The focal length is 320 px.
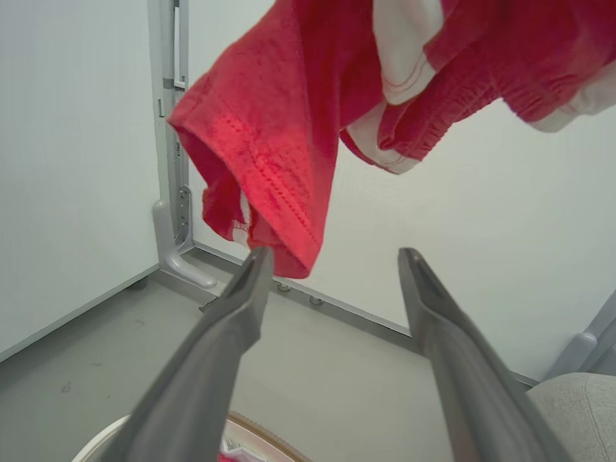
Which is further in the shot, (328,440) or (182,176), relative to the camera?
(182,176)

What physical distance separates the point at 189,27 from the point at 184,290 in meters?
0.622

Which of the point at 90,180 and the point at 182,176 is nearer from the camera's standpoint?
the point at 90,180

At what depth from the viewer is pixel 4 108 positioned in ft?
1.371

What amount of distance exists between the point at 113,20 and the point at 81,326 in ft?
2.015

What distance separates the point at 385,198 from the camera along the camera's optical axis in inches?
25.20

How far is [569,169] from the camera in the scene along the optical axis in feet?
1.616

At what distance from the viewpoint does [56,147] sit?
0.498m

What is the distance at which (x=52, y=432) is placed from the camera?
0.510 metres

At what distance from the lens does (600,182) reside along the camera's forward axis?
480 millimetres

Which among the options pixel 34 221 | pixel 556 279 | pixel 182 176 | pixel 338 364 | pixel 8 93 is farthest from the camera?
pixel 182 176

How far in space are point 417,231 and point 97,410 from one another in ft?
2.223

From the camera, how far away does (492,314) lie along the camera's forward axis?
0.635 metres

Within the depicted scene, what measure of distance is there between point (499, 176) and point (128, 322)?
835 mm

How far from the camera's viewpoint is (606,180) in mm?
476

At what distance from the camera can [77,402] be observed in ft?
1.839

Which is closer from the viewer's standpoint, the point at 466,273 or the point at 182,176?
the point at 466,273

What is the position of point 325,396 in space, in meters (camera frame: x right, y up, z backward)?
(0.035, -0.339, -0.638)

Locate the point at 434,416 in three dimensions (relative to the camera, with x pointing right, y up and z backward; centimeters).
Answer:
(26.0, -38.3, -62.9)

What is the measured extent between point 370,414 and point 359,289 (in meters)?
0.262

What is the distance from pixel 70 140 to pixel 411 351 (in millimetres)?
828

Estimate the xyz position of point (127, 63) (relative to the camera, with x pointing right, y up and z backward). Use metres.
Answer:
(-0.314, 0.291, -0.550)

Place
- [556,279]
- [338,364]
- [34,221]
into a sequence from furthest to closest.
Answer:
1. [338,364]
2. [556,279]
3. [34,221]
